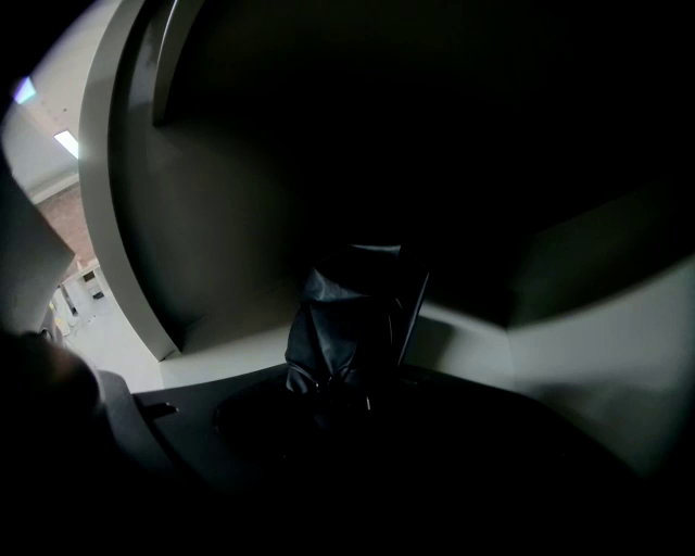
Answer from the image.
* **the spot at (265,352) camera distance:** 5 inches.
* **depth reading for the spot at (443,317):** 7 inches.
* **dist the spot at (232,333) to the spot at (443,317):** 9 inches.
